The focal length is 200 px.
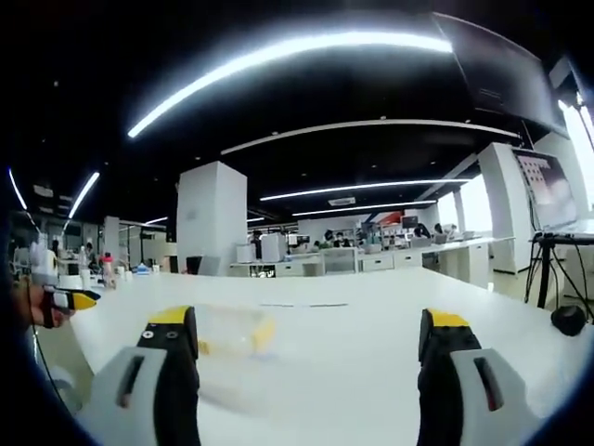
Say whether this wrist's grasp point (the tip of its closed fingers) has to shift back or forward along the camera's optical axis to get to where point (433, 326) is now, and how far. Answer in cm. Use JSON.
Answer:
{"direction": "back", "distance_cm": 5.2}

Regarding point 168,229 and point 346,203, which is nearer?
point 168,229

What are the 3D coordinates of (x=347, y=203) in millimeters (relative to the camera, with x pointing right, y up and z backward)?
(1150, 667, -5561)

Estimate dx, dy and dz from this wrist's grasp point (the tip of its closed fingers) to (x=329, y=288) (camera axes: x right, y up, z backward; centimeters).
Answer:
(8.3, -21.7, -71.1)

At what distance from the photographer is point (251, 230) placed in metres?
6.086

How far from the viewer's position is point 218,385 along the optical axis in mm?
184

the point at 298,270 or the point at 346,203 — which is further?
the point at 346,203

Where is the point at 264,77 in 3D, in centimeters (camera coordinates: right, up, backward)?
(-51.4, 175.8, -177.2)

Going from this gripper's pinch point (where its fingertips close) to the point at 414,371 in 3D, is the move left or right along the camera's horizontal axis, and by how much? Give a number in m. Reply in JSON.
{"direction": "right", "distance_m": 0.136}

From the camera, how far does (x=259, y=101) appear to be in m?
2.179

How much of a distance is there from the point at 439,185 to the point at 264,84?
541.8 centimetres

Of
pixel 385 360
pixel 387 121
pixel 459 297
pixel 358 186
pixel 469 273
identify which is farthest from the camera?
pixel 358 186

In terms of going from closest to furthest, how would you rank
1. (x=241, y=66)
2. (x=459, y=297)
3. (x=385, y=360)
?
(x=385, y=360), (x=459, y=297), (x=241, y=66)

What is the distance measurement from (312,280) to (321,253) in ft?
4.387

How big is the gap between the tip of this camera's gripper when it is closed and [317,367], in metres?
0.198

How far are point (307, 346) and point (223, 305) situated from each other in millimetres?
426

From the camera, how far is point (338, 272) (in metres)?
2.346

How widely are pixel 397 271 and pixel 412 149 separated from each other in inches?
132.38

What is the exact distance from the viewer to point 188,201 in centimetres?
328.1

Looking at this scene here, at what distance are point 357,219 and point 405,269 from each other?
4.581 m

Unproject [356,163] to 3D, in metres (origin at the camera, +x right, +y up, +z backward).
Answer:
(1.073, 1.377, -4.042)

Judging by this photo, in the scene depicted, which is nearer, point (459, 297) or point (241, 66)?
point (459, 297)

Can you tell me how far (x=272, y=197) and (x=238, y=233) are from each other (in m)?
2.030

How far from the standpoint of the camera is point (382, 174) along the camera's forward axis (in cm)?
448.6

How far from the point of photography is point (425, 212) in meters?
5.513

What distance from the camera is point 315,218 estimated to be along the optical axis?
232.48 inches

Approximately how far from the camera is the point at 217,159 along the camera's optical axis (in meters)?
3.346
